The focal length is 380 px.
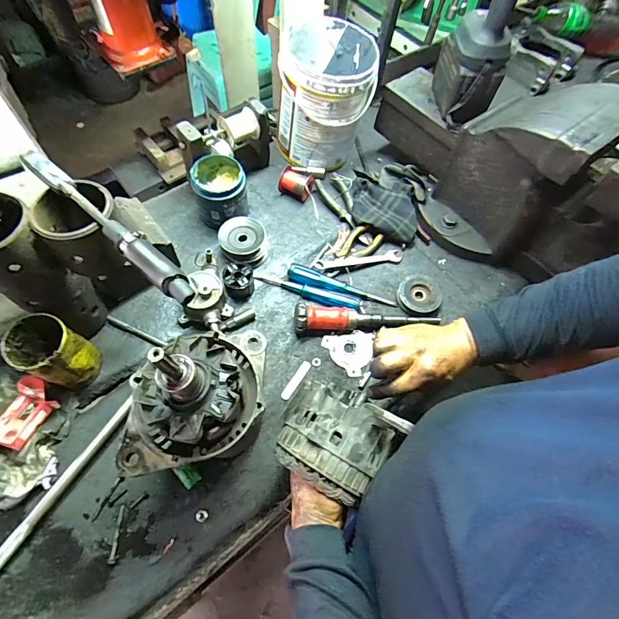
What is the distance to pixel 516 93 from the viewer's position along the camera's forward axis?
985 mm

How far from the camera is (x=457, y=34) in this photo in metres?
0.585

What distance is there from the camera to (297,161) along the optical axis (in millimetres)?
784

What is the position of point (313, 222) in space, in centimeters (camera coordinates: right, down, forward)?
(0.7, -17.0, 73.1)

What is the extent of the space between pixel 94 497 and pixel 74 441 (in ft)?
0.271

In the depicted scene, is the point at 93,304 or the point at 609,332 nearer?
the point at 609,332

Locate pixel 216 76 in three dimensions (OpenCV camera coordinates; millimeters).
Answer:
(-364, -909, 1465)

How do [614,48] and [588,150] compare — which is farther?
[614,48]

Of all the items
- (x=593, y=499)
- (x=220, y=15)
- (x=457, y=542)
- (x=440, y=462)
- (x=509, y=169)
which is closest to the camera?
(x=593, y=499)

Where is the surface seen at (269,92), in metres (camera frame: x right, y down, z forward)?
(-0.155, -0.850, 1.472)

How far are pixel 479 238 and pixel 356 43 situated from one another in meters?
0.427

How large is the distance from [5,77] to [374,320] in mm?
2356

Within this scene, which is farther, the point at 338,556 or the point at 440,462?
the point at 338,556

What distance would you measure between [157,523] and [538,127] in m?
0.738

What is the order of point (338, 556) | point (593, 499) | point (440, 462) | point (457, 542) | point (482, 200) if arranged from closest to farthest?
point (593, 499)
point (457, 542)
point (440, 462)
point (338, 556)
point (482, 200)

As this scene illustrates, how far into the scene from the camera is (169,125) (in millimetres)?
958

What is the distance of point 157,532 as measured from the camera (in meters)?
0.495

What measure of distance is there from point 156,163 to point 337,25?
0.526m

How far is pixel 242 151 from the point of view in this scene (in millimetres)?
764

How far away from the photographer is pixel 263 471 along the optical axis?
0.533 meters

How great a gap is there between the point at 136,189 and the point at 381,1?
103.2cm

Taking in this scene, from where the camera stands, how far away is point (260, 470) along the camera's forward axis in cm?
53.4

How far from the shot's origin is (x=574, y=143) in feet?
1.550
